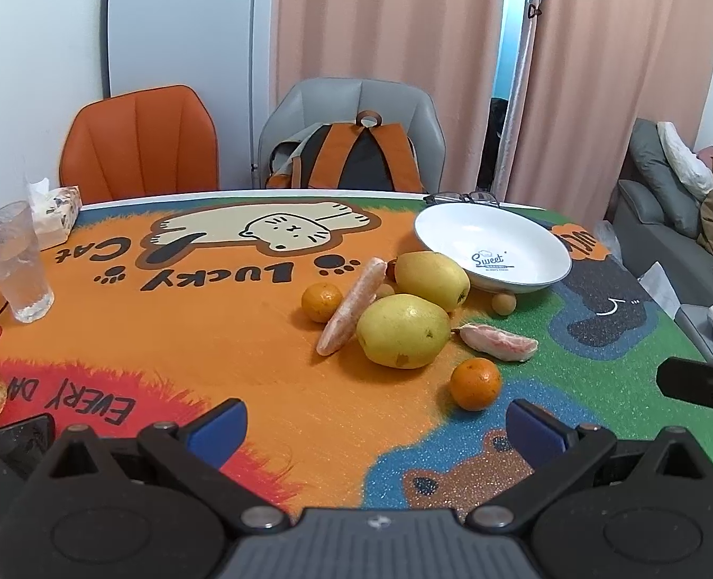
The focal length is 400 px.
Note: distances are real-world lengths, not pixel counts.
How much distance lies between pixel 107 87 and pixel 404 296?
1238 mm

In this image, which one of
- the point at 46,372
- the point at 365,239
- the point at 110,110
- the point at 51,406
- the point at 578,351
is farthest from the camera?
the point at 110,110

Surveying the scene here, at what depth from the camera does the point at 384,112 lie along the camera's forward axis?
947 mm

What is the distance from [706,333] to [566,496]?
4.261 ft

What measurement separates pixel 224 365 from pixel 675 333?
0.540 metres

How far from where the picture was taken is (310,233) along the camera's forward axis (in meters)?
0.526

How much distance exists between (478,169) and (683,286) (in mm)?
1134

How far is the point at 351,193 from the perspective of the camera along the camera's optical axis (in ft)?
2.144

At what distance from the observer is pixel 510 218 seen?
0.531m

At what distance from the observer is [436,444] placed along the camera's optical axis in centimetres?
27.2

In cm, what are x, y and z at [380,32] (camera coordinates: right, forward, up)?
(8.2, 135.2, 104.9)

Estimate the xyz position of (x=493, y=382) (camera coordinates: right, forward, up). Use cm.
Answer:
(10.6, 28.6, -7.2)

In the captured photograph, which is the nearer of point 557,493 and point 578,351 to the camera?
point 557,493

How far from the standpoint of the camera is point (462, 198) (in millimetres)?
626

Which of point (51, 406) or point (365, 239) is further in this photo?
point (365, 239)

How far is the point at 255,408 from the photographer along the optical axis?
0.289m

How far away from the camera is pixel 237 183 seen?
3.907 ft

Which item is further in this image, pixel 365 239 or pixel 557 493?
pixel 365 239

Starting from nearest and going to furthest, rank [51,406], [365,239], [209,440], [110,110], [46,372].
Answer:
[209,440] → [51,406] → [46,372] → [365,239] → [110,110]

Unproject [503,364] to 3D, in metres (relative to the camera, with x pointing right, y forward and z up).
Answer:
(0.136, 0.342, -0.069)

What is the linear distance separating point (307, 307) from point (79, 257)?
36.8 cm

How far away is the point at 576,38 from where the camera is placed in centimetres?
132.0

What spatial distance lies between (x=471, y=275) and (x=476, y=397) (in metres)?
0.155
